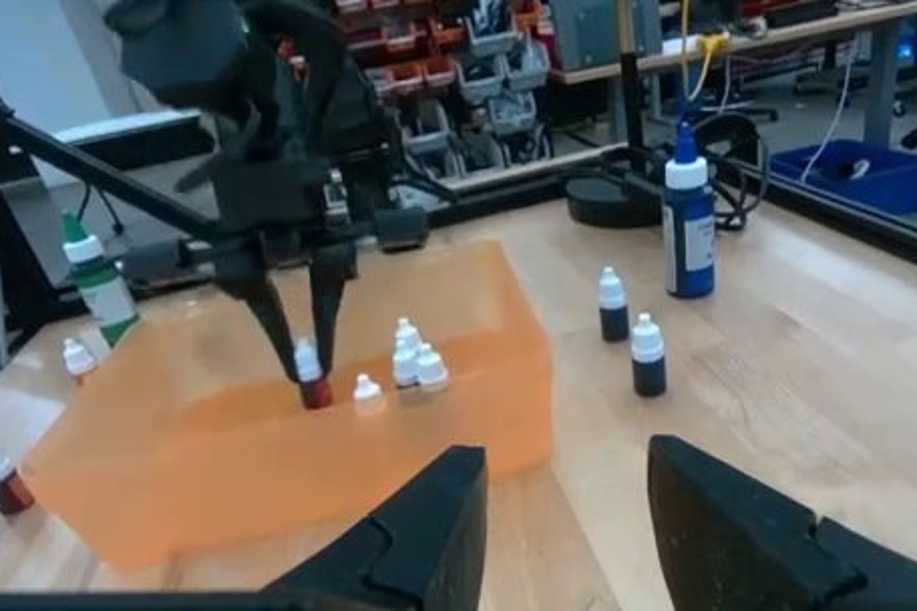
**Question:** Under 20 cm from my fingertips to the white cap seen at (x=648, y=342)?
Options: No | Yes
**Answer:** No

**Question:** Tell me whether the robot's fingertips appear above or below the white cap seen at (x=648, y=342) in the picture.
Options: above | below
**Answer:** below

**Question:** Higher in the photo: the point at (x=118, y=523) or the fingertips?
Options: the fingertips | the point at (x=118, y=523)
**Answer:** the fingertips

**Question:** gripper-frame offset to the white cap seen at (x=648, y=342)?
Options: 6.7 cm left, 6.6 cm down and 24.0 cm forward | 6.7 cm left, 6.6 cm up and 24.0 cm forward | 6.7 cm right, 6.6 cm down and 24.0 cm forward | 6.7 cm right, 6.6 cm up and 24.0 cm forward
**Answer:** 6.7 cm right, 6.6 cm down and 24.0 cm forward

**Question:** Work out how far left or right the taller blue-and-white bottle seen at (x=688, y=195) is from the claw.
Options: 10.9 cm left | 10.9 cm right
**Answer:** 10.9 cm right

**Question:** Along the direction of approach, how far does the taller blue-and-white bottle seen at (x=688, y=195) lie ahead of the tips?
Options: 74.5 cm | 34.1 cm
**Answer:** 34.1 cm

